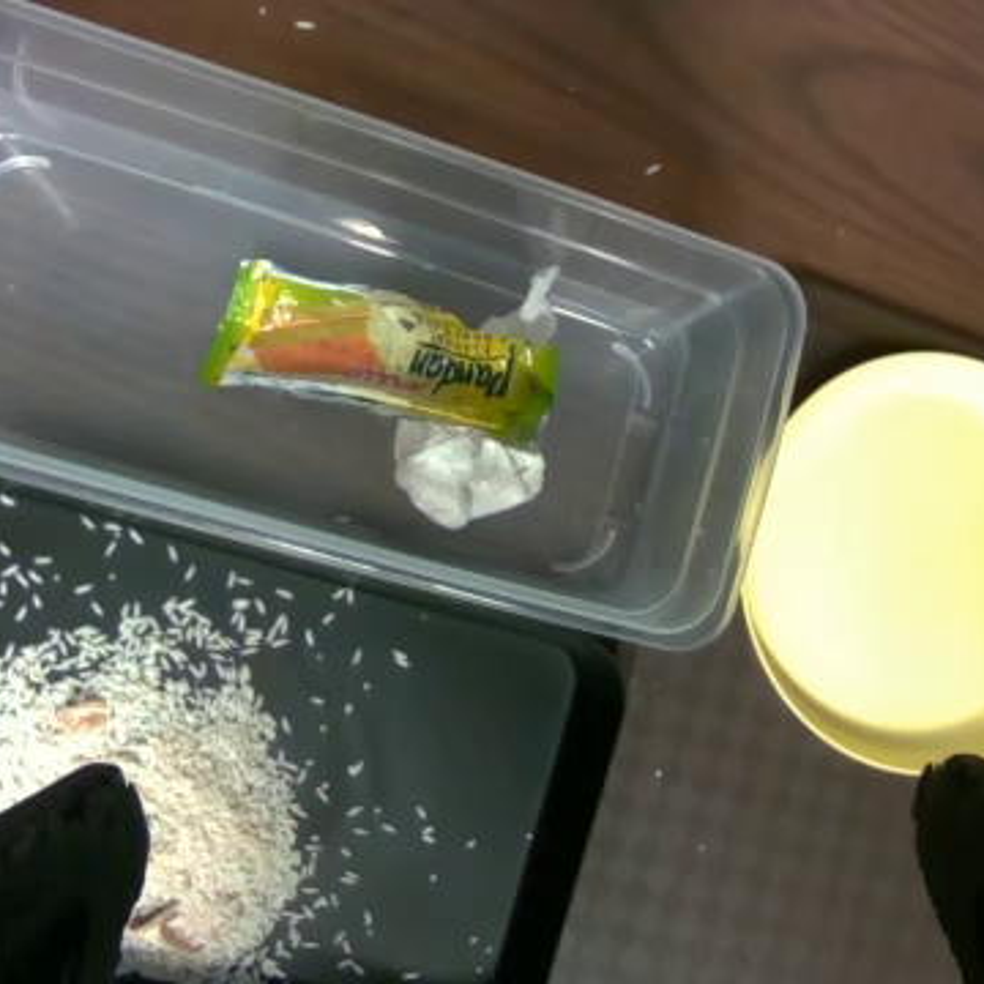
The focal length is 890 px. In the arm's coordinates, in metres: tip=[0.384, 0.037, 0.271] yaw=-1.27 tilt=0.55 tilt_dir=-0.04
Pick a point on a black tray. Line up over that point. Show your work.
Black tray: at (482, 728)
Where the gripper would land: (383, 615)
Gap right in the image ≈ 0.042 m
Gap up in the image ≈ -0.048 m
Image right, in the arm's axes = (cos(yaw), sin(yaw)) = (cos(-1.27), sin(-1.27)) = (0.296, -0.955)
Image up, in the arm's axes = (-sin(yaw), cos(yaw)) = (0.955, 0.296)
Move = gap right × image right + gap up × image up = 0.042 × (0.296, -0.955) + (-0.048) × (0.955, 0.296) = (-0.033, -0.054) m
Target = tip + move = (0.384, 0.037) + (-0.033, -0.054) = (0.351, -0.017) m
Distance to move = √((-0.033)² + (-0.054)²) = 0.063 m
Lined up already (within 0.02 m)? 0.063 ≥ 0.02, so no
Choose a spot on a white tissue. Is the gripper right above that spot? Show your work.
White tissue: at (471, 476)
Where the gripper would land: (383, 615)
Gap right in the image ≈ 0.030 m
Gap up in the image ≈ 0.056 m
Image right, in the arm's axes = (cos(yaw), sin(yaw)) = (cos(-1.27), sin(-1.27)) = (0.296, -0.955)
Image up, in the arm's axes = (-sin(yaw), cos(yaw)) = (0.955, 0.296)
Move = gap right × image right + gap up × image up = 0.030 × (0.296, -0.955) + 0.056 × (0.955, 0.296) = (0.062, -0.012) m
Target = tip + move = (0.384, 0.037) + (0.062, -0.012) = (0.446, 0.025) m
Distance to move = √(0.062² + (-0.012)²) = 0.063 m
Lined up (within 0.02 m)? 0.063 ≥ 0.02, so no
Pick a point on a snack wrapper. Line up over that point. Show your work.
Snack wrapper: at (318, 340)
Where the gripper would land: (383, 615)
Gap right in the image ≈ -0.029 m
Gap up in the image ≈ 0.107 m
Image right, in the arm's axes = (cos(yaw), sin(yaw)) = (cos(-1.27), sin(-1.27)) = (0.296, -0.955)
Image up, in the arm's axes = (-sin(yaw), cos(yaw)) = (0.955, 0.296)
Move = gap right × image right + gap up × image up = -0.029 × (0.296, -0.955) + 0.107 × (0.955, 0.296) = (0.094, 0.059) m
Target = tip + move = (0.384, 0.037) + (0.094, 0.059) = (0.478, 0.096) m
Distance to move = √(0.094² + 0.059²) = 0.111 m
Lined up already (within 0.02 m)? 0.111 ≥ 0.02, so no
